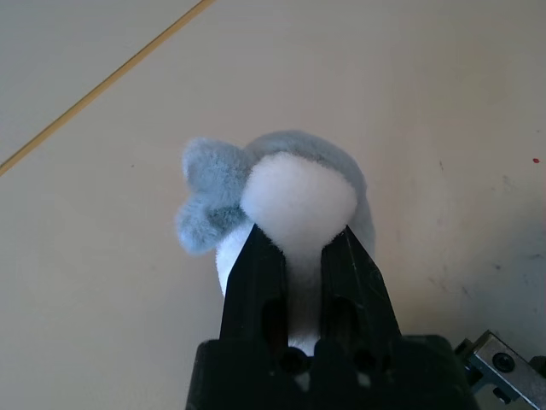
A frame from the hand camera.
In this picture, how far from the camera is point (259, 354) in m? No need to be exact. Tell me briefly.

0.06 m, roughly.

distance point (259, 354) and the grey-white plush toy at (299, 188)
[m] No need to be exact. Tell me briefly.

About 0.05 m apart.

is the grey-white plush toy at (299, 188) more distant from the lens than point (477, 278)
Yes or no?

no

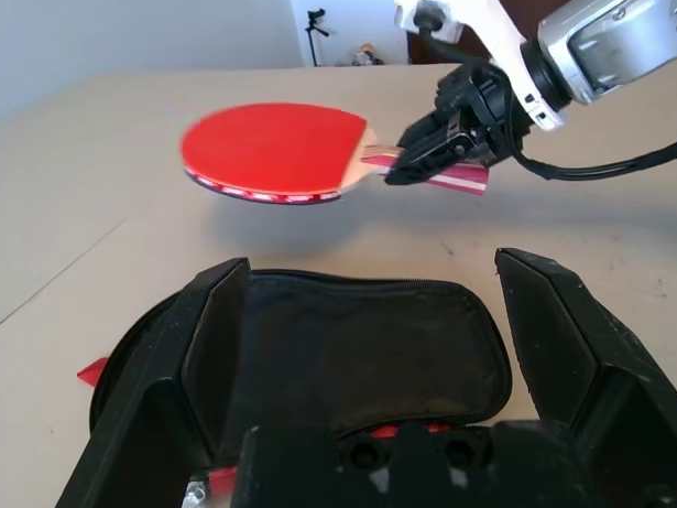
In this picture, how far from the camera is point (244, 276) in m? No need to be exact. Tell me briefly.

0.12 m, roughly.

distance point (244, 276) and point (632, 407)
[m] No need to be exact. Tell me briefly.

About 0.09 m apart.

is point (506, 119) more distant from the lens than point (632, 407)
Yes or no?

yes

